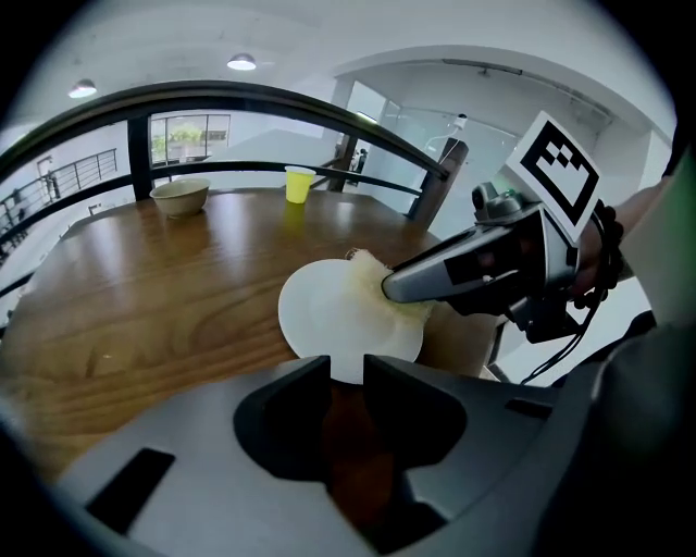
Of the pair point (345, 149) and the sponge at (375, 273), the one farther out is point (345, 149).
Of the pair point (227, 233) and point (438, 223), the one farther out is point (438, 223).
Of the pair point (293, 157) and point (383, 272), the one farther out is point (293, 157).
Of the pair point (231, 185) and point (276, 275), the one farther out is point (231, 185).
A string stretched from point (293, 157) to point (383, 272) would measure 2.25 m.
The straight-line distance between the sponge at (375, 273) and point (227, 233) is 0.24 m.
